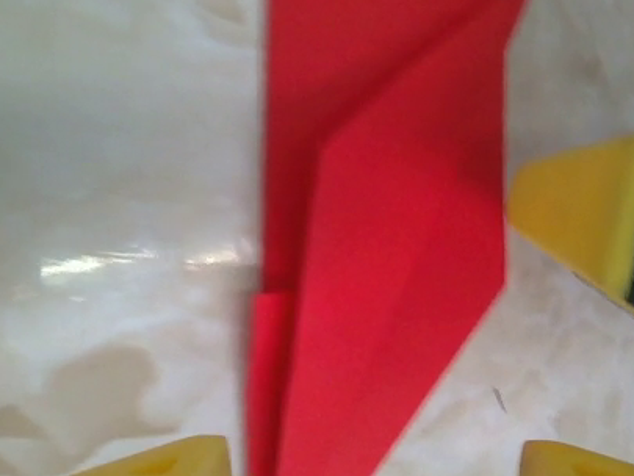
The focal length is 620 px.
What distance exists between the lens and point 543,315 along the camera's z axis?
228mm

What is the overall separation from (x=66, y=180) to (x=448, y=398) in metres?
0.136

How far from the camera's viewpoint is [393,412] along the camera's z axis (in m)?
0.194

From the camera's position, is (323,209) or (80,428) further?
(323,209)

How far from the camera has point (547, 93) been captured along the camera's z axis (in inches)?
8.99

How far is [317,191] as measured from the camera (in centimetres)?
17.9

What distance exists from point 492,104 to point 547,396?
0.113 m

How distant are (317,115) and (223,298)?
5.9cm

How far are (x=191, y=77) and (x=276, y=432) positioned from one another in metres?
0.099

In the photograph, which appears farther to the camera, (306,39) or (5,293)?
(306,39)

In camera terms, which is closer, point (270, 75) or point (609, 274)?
point (609, 274)

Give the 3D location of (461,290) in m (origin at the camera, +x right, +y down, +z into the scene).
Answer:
(0.049, 0.018, 0.207)

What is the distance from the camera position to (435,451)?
0.203 meters

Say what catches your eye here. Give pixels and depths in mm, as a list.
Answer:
- paper plane [382, 254]: 190 mm

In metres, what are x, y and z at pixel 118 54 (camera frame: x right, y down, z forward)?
(-0.049, -0.045, 0.156)

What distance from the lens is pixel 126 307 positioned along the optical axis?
15.8 cm

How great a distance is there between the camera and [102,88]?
15.5cm

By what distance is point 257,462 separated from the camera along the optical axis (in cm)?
17.2
